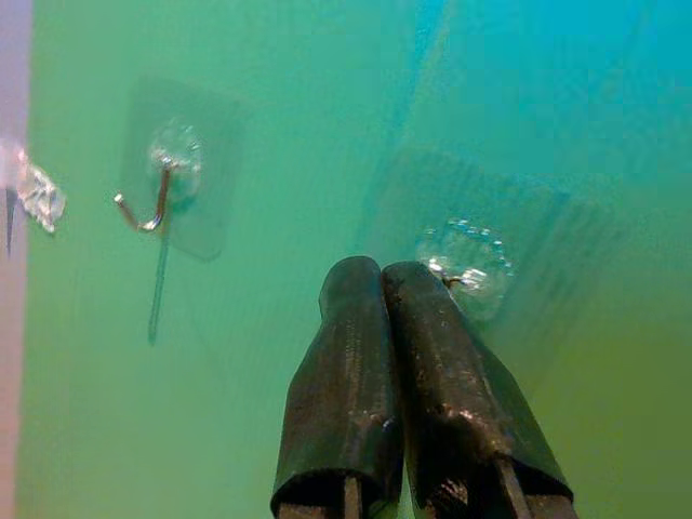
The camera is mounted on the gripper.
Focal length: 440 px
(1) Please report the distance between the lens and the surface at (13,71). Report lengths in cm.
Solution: 21.0 cm
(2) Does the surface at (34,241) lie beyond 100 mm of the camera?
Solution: yes
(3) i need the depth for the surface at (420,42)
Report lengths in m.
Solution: 0.115 m
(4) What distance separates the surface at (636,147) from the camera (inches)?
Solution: 3.8 in
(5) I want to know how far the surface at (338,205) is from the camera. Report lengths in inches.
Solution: 5.3 in
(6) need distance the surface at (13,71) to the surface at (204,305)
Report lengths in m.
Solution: 0.158 m
